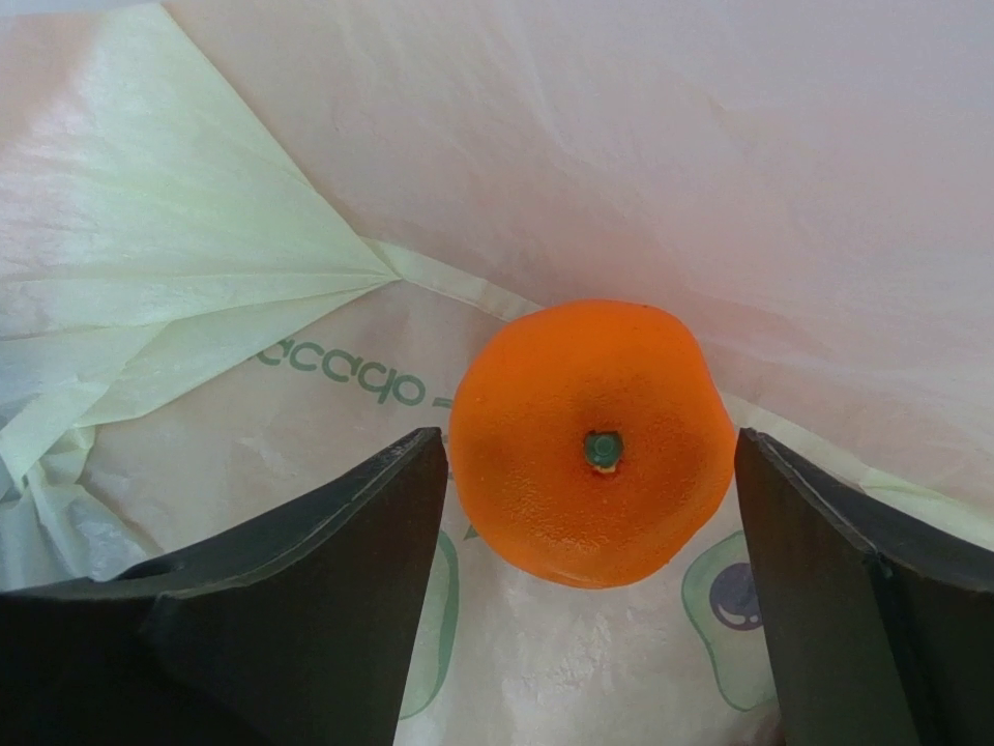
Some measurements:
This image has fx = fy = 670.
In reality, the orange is 0.066 meters wide.
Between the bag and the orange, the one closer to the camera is the orange.
